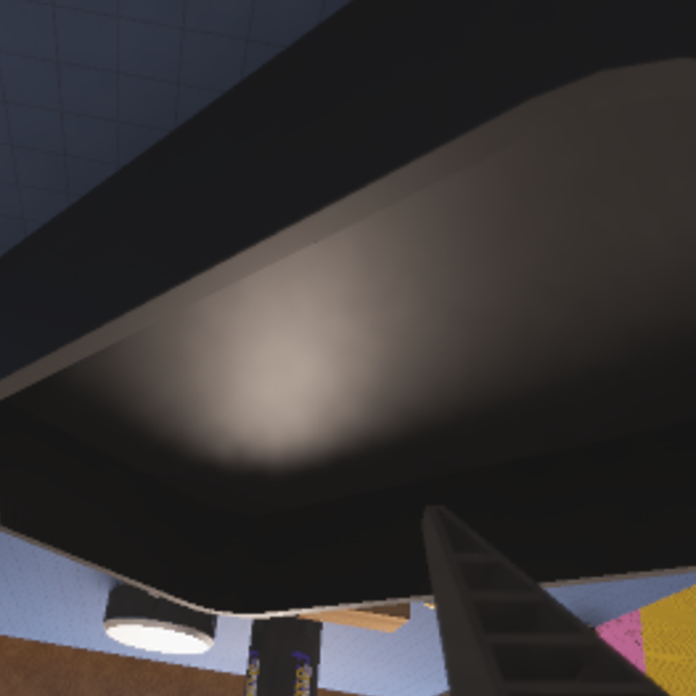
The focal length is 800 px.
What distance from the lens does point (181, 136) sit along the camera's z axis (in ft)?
0.69

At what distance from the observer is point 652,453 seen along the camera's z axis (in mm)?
323

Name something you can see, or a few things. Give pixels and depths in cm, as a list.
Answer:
- bin [482,310]: 27.1 cm

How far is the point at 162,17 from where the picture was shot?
18.9 cm

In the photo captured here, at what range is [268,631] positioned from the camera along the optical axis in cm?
56.4

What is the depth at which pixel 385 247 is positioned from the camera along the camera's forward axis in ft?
0.81

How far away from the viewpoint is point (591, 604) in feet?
1.70

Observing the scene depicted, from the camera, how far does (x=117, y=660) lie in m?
0.87

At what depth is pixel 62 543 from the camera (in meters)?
0.34
